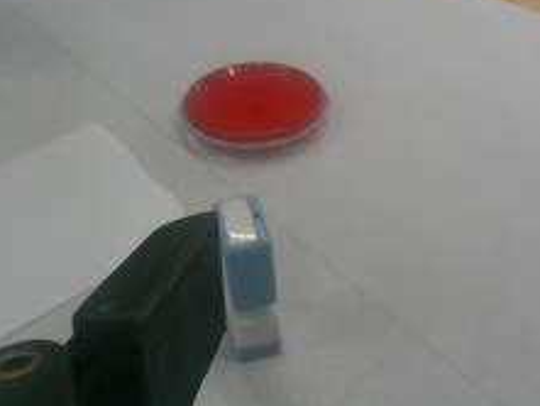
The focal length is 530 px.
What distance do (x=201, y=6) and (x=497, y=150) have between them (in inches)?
10.33

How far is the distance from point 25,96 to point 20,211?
0.350 feet

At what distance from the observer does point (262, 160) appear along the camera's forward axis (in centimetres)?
27.9

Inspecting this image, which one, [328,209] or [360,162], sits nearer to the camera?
[328,209]

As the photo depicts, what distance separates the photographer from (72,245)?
0.805 ft

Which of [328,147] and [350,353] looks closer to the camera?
[350,353]

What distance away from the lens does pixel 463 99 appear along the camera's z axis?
310 mm

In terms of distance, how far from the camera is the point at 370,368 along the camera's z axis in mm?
186

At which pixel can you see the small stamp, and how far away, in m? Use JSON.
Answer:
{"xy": [245, 280], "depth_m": 0.162}

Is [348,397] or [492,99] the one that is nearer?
[348,397]

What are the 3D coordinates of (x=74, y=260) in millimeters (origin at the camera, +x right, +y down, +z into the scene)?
(-81, 24, 239)

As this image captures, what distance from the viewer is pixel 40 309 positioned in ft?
0.72

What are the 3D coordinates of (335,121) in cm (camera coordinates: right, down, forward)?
(3.8, -4.6, 30.1)

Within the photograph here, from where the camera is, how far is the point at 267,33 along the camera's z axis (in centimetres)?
38.8

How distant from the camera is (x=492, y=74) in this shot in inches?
12.94

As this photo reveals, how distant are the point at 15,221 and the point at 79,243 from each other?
3.6cm

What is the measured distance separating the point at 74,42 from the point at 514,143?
0.980 ft

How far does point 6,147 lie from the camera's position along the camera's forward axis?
0.30 m
